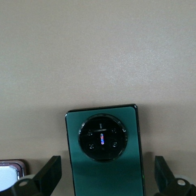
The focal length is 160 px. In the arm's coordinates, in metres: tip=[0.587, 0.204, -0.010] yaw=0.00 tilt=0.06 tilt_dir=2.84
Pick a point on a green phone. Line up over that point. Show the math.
Green phone: pixel (104, 153)
Spot straight below the gripper: (108, 159)
Offset right in the picture ≈ -0.001 m
Offset up in the picture ≈ 0.013 m
Picture right, in the arm's axes = (cos(yaw), sin(yaw)) = (cos(0.00), sin(0.00)) = (1.000, 0.000)
Picture up, in the arm's axes = (-sin(yaw), cos(yaw)) = (0.000, 1.000)
Move = offset right × picture right + offset up × picture up = -0.001 × (1.000, 0.000) + 0.013 × (0.000, 1.000) = (-0.001, 0.013) m
Goal = tip + move = (0.587, 0.204) + (-0.001, 0.013) = (0.586, 0.217) m
Distance to move = √((-0.001)² + 0.013²) = 0.013 m
Lined up already (within 0.02 m)? 0.013 < 0.02, so yes
